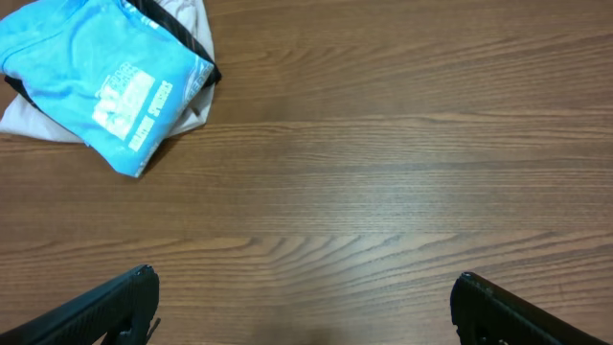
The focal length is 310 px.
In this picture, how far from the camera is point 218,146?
Maybe 43.4 cm.

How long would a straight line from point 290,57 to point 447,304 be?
The distance is about 39.3 cm.

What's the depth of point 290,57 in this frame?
47.2 cm, roughly.

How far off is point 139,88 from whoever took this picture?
Roughly 37.0 cm from the viewpoint.

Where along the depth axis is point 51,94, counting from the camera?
That's 37.8 cm.

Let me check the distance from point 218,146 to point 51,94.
That's roughly 20.8 cm.

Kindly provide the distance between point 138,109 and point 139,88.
Best guess: 2.5 cm.

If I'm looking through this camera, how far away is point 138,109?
I'd say 37.3 cm.

